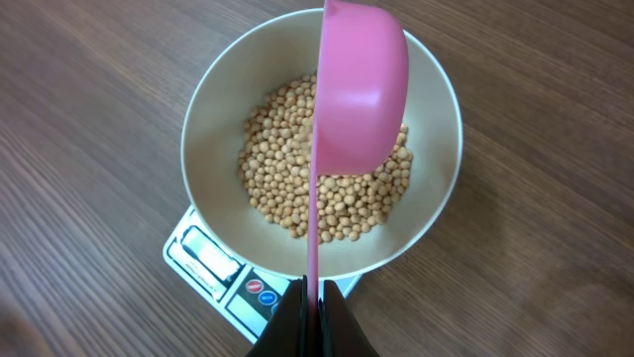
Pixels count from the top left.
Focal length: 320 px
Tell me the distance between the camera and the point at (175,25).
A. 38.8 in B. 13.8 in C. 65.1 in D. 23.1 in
B.

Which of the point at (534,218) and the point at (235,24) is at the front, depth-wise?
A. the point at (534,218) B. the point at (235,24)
A.

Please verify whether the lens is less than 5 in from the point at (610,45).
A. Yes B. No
B.

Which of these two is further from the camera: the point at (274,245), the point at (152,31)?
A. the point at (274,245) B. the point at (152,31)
B.

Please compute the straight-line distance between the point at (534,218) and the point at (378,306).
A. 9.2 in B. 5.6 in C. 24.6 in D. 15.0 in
B.

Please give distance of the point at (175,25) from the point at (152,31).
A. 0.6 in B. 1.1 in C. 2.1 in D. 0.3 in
B.

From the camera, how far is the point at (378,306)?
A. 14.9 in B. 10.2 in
B.

